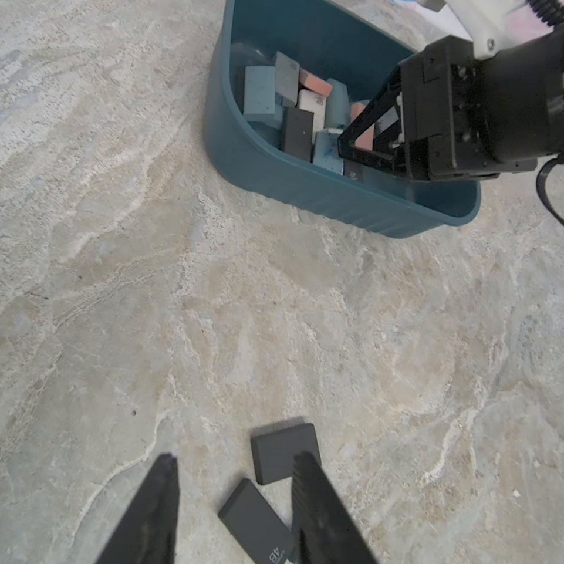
the box at pixel (x=293, y=179) lateral displacement from the fingertips: 37 mm to the right
the flat black eraser at pixel (x=282, y=452) horizontal side vs hand: Right
forward gap from the jaw tips along the tool axis to the box at pixel (x=293, y=179): 195 mm
forward gap from the jaw tips along the tool axis to the flat black eraser at pixel (x=282, y=452): 102 mm
